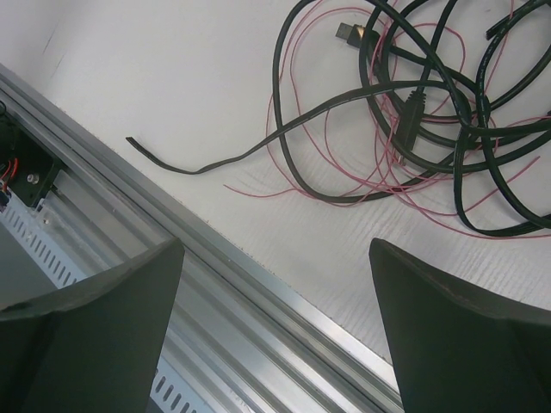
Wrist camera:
[INFO] depth reading for the small connector seen at (406, 133): 9in
